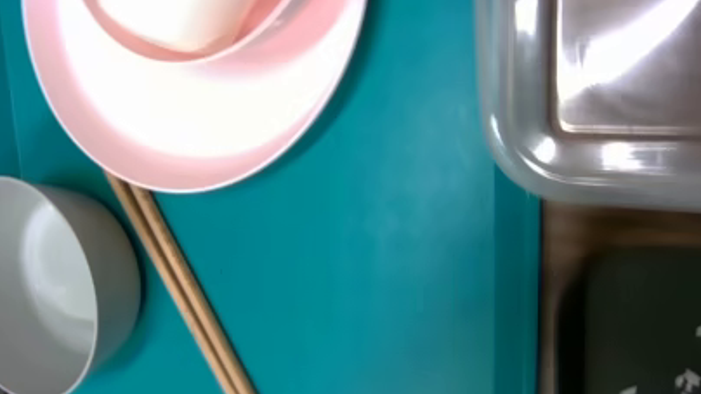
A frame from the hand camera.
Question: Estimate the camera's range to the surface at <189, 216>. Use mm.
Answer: 284 mm

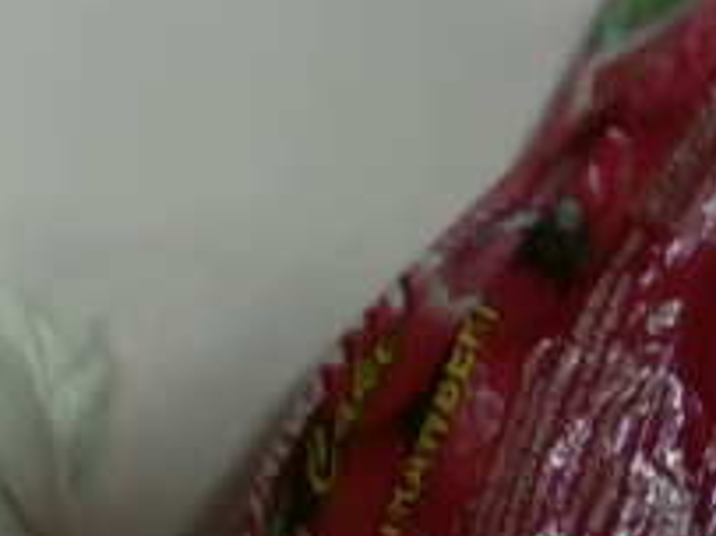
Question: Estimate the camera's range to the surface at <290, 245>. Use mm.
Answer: 137 mm

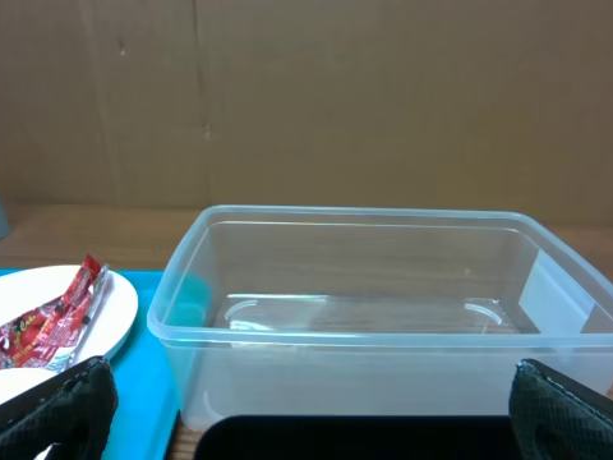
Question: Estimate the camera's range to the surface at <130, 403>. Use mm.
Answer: 310 mm

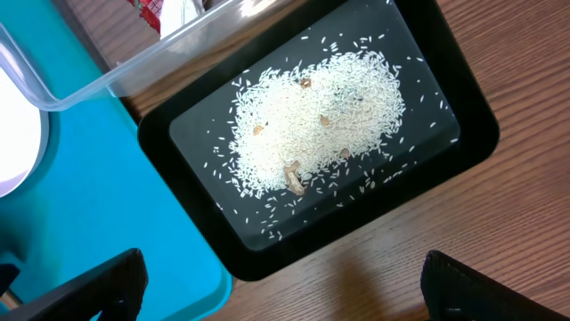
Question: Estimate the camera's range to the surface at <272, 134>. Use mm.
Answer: 288 mm

